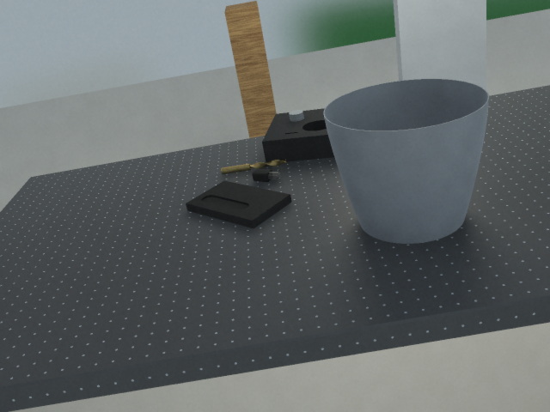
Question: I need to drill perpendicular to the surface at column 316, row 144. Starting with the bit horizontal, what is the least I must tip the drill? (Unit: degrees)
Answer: 0

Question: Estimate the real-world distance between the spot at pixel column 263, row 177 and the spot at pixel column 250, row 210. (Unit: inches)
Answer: 4.3

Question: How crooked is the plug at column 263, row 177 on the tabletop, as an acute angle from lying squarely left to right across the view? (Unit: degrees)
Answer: 27

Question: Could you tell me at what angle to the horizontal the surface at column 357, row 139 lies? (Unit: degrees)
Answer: 86

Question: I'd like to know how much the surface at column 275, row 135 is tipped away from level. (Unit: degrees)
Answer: 0

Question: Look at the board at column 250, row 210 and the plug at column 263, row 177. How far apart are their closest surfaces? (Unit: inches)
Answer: 1.2

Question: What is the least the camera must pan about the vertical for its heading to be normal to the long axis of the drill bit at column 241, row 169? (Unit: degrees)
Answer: 0

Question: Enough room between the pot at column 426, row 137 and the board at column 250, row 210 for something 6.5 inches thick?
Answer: No

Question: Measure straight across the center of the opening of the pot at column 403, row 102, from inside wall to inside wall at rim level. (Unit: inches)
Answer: 6.5

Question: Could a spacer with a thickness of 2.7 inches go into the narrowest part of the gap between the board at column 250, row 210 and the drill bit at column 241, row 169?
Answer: No

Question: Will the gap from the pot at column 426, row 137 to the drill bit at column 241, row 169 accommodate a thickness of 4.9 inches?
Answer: Yes

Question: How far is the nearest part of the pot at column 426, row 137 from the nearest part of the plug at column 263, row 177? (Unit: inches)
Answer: 6.1

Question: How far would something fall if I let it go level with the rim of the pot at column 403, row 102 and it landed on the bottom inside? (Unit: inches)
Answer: 5.2

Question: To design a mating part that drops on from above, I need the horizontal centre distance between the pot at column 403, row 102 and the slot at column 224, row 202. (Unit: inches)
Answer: 9.6

